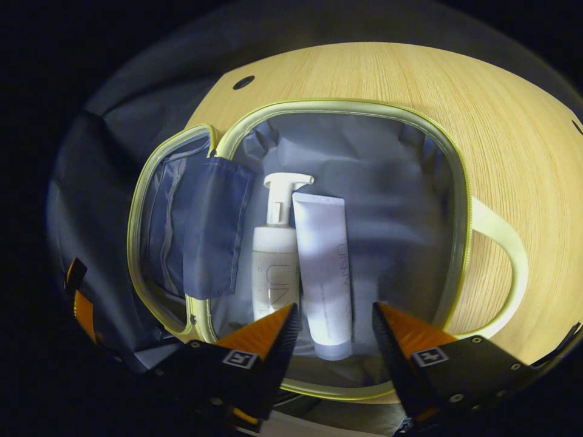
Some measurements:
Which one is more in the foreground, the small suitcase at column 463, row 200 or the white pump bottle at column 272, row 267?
The small suitcase

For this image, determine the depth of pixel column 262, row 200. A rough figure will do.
8 inches

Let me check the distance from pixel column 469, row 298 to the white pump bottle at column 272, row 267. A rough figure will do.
8 inches

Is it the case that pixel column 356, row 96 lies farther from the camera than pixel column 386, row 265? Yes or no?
Yes

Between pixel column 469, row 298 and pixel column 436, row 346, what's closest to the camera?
Pixel column 436, row 346

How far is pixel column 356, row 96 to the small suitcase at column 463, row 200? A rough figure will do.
9 inches

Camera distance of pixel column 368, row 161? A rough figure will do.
7 inches

